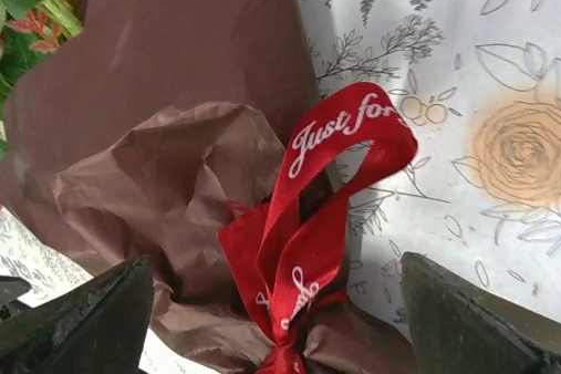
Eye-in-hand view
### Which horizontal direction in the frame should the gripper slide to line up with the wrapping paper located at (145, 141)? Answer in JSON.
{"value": "left"}

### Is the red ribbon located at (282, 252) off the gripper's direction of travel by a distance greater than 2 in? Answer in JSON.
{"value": false}

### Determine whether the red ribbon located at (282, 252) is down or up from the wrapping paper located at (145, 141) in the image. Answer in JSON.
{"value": "down"}

